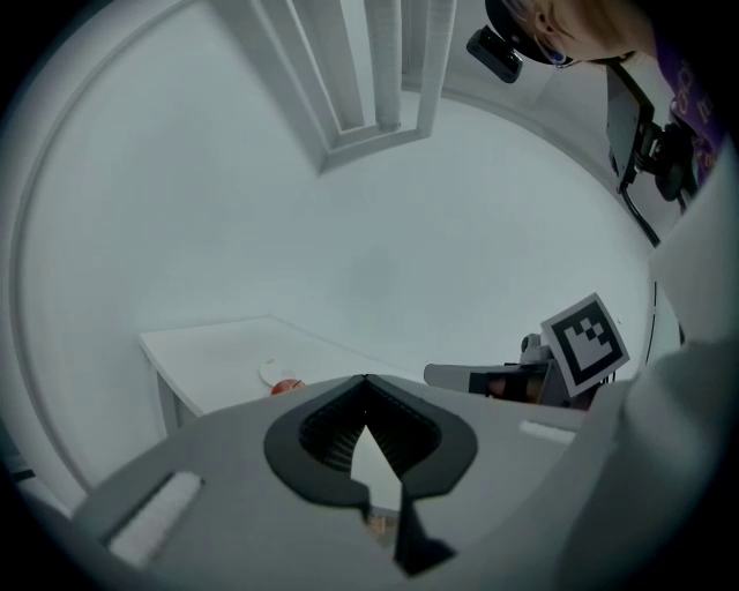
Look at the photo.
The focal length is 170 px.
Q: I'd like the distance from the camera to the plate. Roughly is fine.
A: 41 cm
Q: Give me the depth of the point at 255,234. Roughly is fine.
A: 58 cm
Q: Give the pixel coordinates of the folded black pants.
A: I don't see any folded black pants in this image.
